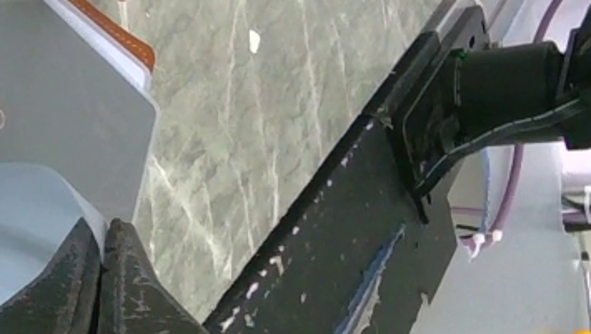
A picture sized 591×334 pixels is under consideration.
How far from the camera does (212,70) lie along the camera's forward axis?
0.913 ft

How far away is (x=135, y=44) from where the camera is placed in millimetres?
229

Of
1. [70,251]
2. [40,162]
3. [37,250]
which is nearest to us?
[70,251]

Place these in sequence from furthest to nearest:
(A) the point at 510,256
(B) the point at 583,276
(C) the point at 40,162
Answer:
1. (B) the point at 583,276
2. (A) the point at 510,256
3. (C) the point at 40,162

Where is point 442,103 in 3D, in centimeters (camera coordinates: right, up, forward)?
(8.6, 3.9, 47.0)

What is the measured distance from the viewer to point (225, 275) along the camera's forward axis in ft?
0.912

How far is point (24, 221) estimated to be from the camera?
0.155 metres

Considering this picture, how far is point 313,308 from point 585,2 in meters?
0.518

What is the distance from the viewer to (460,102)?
1.562 feet

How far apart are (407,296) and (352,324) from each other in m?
0.071

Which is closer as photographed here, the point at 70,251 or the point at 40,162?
the point at 70,251

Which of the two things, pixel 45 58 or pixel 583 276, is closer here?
pixel 45 58

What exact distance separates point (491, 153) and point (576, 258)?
31.8 cm

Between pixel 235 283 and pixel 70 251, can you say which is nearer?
pixel 70 251

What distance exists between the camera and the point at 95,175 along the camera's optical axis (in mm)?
204

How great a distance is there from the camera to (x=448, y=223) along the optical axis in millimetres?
489

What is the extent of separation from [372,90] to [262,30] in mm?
113

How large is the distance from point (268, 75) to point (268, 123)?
0.021 metres

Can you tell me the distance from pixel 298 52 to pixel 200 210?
0.354 ft

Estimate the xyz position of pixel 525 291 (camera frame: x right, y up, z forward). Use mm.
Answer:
(186, -104, 657)

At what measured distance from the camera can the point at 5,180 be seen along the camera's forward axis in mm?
158

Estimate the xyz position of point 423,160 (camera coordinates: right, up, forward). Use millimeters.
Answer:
(71, 4, 442)

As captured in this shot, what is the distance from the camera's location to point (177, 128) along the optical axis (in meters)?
0.257
